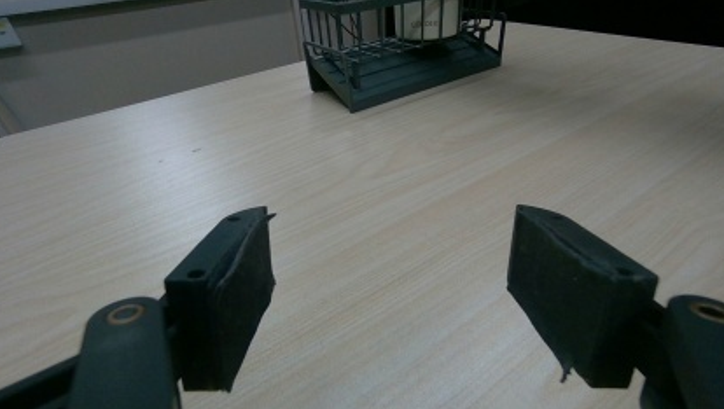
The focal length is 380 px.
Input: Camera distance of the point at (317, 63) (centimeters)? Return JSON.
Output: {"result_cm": 43.8}
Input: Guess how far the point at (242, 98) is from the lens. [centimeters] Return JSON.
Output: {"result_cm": 47.1}
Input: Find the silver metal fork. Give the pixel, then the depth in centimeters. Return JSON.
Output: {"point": null, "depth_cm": null}
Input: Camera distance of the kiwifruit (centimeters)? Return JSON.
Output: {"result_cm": null}
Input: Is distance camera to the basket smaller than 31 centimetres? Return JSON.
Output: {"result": false}
